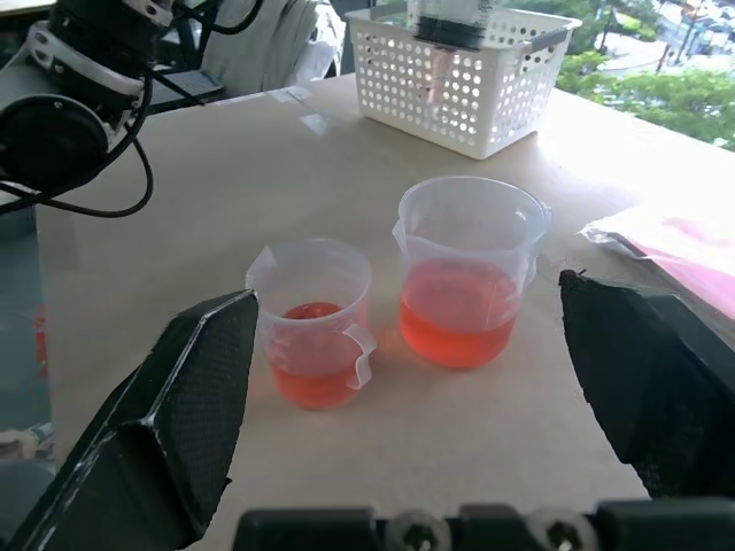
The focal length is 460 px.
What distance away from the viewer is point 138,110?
311 mm

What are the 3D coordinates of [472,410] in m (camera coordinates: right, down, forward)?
(0.073, 0.089, 0.295)

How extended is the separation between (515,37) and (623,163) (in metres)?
0.22

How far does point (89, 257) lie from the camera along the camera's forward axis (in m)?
0.42

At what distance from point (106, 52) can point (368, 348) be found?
0.808ft

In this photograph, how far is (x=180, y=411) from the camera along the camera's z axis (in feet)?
0.21

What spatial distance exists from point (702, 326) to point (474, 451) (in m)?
0.23

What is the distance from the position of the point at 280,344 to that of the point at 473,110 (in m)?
0.37

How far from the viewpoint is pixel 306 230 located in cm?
44.8

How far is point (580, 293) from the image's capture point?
9.1 cm

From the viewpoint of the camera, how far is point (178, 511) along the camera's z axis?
65mm

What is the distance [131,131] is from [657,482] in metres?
0.34

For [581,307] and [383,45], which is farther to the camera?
[383,45]

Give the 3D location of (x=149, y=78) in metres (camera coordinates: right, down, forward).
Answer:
(-0.144, -0.134, 0.304)

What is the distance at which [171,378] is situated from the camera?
0.06 metres

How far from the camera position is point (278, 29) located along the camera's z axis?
1056mm

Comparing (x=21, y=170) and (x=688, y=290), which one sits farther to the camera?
(x=688, y=290)

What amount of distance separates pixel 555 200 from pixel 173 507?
498 mm

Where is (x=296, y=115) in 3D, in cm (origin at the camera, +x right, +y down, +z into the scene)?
(-9.8, -24.4, 68.4)

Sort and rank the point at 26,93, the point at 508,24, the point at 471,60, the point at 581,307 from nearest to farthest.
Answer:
the point at 581,307, the point at 26,93, the point at 471,60, the point at 508,24

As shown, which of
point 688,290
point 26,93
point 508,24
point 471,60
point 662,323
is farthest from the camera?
point 508,24

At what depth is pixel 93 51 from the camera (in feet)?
0.90

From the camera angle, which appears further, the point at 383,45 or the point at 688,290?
the point at 383,45
